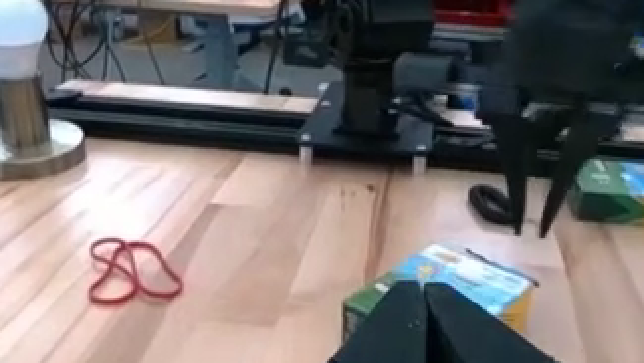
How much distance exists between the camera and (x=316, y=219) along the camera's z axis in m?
0.508

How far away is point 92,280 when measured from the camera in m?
0.424

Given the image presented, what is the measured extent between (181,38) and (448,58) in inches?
132.59

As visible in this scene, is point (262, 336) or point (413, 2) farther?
point (413, 2)

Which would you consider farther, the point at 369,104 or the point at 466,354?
the point at 369,104

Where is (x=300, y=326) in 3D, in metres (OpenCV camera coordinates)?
(-0.013, 0.087, 0.383)

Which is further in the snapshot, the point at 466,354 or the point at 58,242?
the point at 58,242

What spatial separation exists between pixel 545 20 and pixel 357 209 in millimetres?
244

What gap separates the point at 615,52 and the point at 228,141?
41.6cm

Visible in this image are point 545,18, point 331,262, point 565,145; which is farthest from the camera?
point 331,262

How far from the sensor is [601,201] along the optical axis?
1.652 feet

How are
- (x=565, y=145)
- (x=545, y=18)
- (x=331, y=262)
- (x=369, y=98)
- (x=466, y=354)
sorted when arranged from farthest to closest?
1. (x=369, y=98)
2. (x=331, y=262)
3. (x=565, y=145)
4. (x=545, y=18)
5. (x=466, y=354)

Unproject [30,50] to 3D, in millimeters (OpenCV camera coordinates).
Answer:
(-242, -109, 554)

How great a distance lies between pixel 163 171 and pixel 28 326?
9.08 inches

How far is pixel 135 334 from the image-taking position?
0.374 metres

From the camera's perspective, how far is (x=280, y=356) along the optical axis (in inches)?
14.08

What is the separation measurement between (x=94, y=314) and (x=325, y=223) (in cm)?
18.4

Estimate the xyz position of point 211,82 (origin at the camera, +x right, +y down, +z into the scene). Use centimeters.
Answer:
(-39.8, -35.7, 237.2)

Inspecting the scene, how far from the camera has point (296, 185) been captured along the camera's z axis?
22.30 inches

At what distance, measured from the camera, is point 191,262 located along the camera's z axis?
44.6 centimetres

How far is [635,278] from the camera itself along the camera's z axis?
432 mm

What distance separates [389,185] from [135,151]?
0.810ft

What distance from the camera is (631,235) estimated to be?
490 mm
